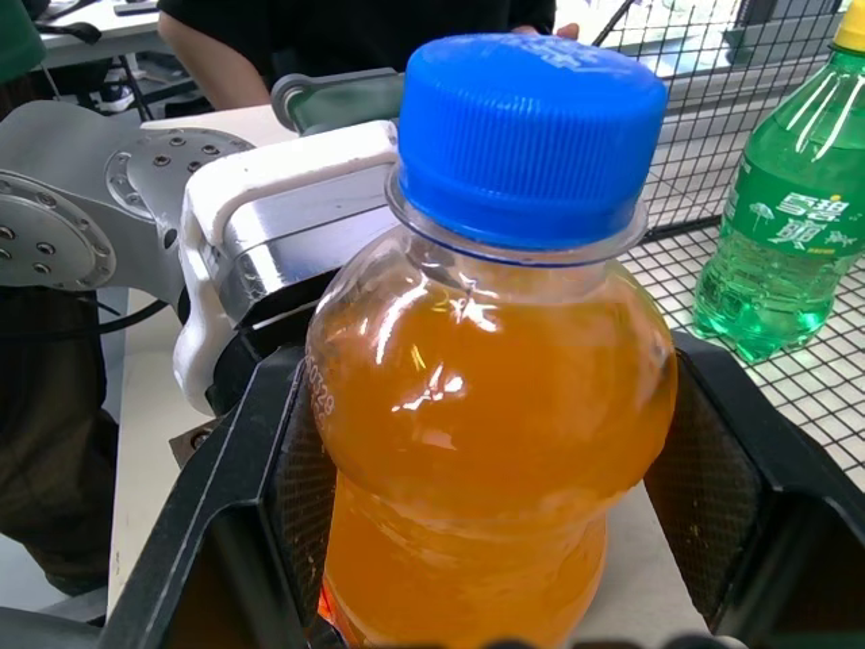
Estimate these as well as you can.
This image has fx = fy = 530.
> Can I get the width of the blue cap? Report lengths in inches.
1.1
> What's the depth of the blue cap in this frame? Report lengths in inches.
2.0
